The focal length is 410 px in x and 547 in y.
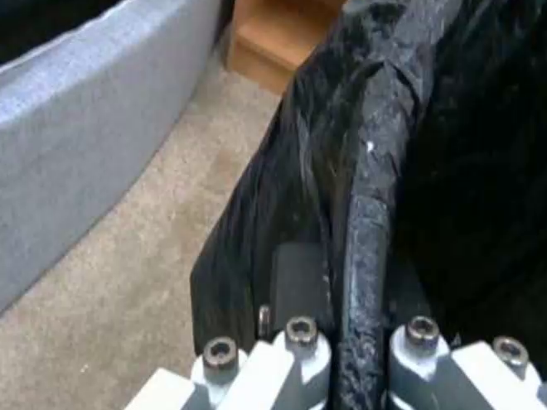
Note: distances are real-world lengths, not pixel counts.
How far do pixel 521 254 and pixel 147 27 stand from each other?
46.8cm

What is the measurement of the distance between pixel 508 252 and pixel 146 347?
387 mm

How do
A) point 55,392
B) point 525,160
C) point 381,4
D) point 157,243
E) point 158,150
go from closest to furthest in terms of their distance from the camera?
point 381,4 < point 525,160 < point 55,392 < point 157,243 < point 158,150

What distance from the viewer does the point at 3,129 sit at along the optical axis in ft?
1.218

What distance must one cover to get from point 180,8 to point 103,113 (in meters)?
0.183

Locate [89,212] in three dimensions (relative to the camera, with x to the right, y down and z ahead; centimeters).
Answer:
(-22.9, 0.8, 52.1)

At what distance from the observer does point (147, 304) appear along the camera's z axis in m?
0.498

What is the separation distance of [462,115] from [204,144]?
1.870 ft

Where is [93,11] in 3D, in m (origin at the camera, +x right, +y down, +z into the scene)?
(-0.204, -0.165, 0.484)

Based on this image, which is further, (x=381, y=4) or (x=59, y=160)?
(x=59, y=160)

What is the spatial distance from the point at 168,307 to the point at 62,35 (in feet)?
0.834

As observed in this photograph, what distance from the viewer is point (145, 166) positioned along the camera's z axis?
0.620 m

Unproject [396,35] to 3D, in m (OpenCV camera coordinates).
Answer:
(0.035, -0.036, 0.116)

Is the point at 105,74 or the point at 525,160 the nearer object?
the point at 525,160

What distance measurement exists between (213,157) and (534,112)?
55.9cm

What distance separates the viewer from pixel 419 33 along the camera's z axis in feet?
0.382

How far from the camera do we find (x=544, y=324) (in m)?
0.210

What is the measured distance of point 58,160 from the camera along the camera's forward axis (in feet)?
1.444

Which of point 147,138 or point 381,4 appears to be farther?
point 147,138

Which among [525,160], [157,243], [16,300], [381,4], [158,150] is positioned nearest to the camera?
[381,4]

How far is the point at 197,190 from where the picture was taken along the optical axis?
2.084ft

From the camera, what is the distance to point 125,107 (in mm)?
519

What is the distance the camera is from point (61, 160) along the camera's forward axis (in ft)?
1.456
